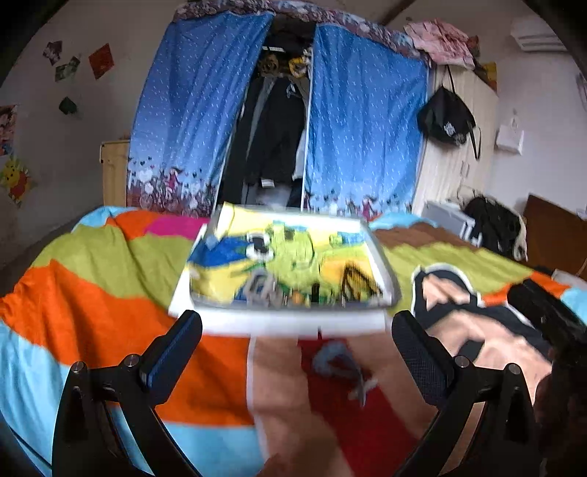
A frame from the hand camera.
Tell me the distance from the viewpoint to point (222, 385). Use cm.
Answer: ~23.7 cm.
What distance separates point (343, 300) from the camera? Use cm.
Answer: ~36.8 cm.
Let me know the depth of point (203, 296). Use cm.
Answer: ~32.0 cm.
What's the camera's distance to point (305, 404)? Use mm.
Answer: ~243 mm.
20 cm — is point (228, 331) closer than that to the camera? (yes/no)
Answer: No.
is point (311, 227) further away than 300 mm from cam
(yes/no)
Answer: Yes.
